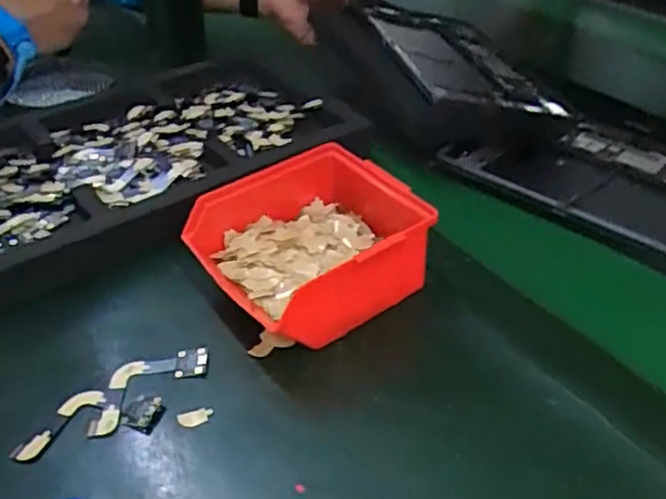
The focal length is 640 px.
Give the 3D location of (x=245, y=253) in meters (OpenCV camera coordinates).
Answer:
(-0.060, 0.003, 0.453)

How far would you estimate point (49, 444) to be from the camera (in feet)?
1.219

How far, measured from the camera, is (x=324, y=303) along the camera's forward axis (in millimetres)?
392

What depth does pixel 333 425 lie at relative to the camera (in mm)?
371

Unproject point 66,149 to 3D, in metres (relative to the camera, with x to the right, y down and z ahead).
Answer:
(-0.235, -0.089, 0.581)

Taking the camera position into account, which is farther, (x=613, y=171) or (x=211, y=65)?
(x=211, y=65)

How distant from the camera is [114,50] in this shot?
680 millimetres

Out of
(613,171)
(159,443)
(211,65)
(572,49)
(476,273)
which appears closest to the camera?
(159,443)

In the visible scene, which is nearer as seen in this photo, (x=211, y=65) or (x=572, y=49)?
(x=211, y=65)

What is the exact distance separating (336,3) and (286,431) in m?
0.474

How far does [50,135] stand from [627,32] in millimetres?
903

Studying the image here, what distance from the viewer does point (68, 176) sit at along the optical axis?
553 mm

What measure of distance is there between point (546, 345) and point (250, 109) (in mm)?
364

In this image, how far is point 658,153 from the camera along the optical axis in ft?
1.873

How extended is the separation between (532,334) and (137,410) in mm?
249

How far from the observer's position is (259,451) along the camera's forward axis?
362mm

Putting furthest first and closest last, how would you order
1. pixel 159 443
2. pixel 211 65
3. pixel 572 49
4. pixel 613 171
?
pixel 572 49
pixel 211 65
pixel 613 171
pixel 159 443

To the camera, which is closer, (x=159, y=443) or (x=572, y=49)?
(x=159, y=443)

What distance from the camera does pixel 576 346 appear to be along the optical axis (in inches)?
16.14

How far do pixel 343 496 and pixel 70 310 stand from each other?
228 millimetres

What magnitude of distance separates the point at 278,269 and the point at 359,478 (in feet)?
0.506

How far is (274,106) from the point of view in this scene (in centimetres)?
62.0

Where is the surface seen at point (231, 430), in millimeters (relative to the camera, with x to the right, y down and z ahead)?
(-59, 105, 376)
